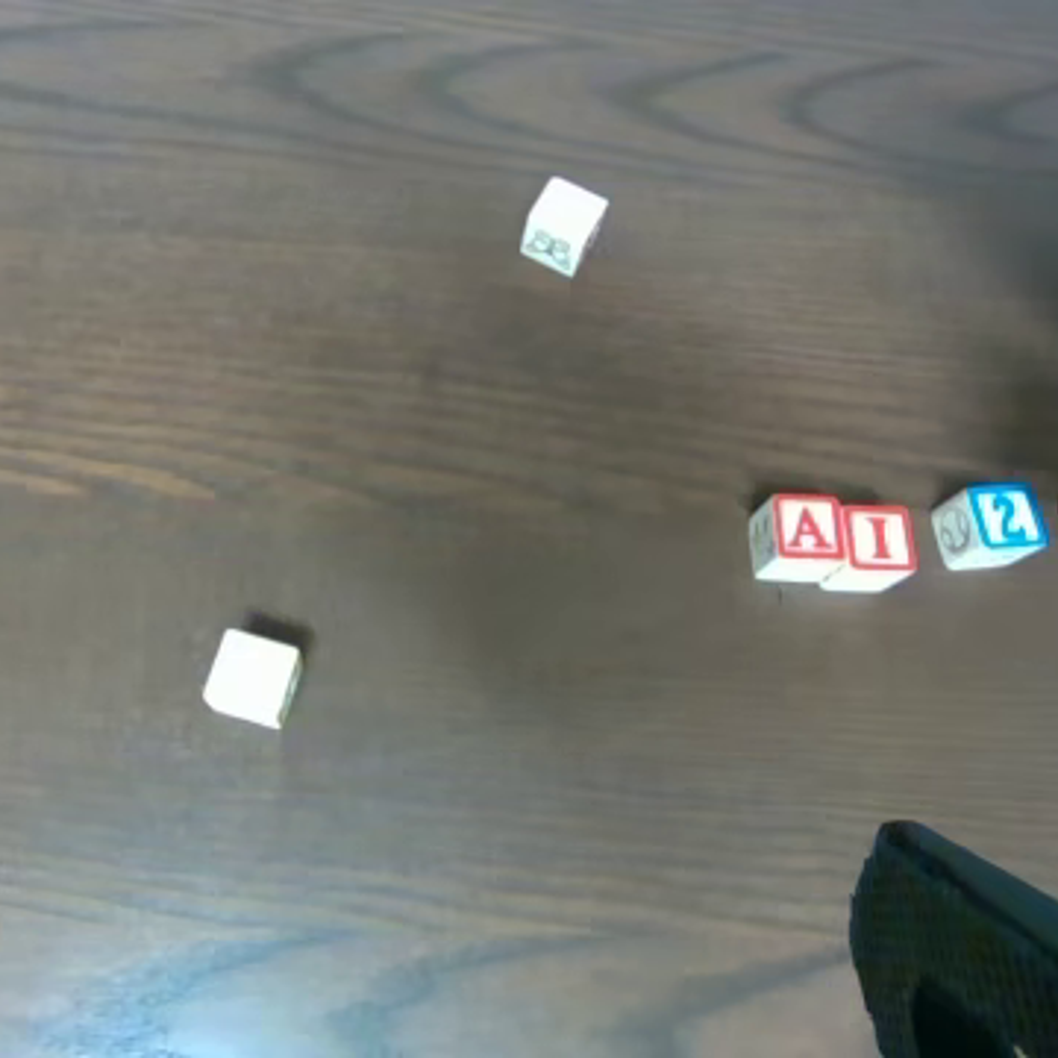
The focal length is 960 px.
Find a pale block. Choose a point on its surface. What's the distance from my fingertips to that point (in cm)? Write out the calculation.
Where the fingertips would meet: at (401, 868), depth ~ 9.5 cm
Pale block: at (263, 662), depth ~ 38.3 cm
Ahead = object depth - fingertip depth = 38.3 - 9.5 = 28.8 cm
Right of the fingertips ~ -5.8 cm
Down from the fingertips ~ 1.9 cm
Total distance = sqrt(ahead**2 + right**2 + down**2) = sqrt(28.8**2 + (-5.8)**2 + 1.9**2) = 29.4 cm
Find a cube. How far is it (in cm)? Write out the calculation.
Pixel: (985, 524)
Edge pixels: (974, 485), (1001, 566)
Apparent span = sqrt((1001 - 974)**2 + (566 - 485)**2) = 85 px
Physical span ~ 3.9 cm
Distance = focal length * physical span / apparent span = 960 * 3.9 / 85 = 44.0 cm
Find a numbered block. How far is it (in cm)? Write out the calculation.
Pixel: (797, 548)
Edge pixels: (750, 539), (841, 539)
Apparent span = 841 - 750 = 91 px
Physical span ~ 3.7 cm
Distance = focal length * physical span / apparent span = 960 * 3.7 / 91 = 39.0 cm
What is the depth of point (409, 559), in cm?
43.1
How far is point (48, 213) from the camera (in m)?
0.489
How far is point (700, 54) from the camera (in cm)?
53.9
